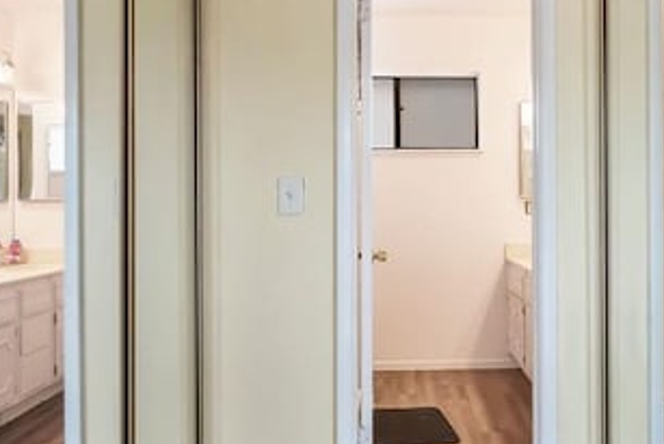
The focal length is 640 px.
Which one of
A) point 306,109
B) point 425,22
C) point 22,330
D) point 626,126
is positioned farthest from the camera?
point 425,22

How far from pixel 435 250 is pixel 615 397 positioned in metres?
2.46

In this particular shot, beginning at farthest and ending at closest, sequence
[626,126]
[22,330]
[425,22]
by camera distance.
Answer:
[425,22], [626,126], [22,330]

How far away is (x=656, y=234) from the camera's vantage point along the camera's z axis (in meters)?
1.58

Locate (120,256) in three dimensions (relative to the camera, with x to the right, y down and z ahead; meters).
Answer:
(-0.45, 0.07, 1.50)

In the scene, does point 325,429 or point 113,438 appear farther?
point 325,429

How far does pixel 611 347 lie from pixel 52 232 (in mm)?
1576

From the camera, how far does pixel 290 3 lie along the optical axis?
211cm

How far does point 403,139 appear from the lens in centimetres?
436

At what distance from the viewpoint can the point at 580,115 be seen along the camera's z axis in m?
1.99

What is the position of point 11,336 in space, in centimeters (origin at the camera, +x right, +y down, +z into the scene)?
(-49, 18, 110)

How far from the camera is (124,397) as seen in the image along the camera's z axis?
153 cm

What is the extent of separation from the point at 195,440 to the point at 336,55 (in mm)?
1271

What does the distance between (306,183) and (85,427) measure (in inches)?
39.6

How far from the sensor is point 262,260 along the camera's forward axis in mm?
2141

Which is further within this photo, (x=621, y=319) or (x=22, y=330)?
(x=621, y=319)

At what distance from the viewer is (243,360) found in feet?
7.05

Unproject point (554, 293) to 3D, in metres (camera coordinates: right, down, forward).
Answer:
(0.74, 0.24, 2.02)

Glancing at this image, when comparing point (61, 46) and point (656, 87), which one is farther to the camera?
point (656, 87)

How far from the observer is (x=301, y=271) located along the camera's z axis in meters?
2.13

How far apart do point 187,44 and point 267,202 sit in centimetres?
54

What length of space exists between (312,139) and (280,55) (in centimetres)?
29

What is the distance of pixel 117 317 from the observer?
1.49m
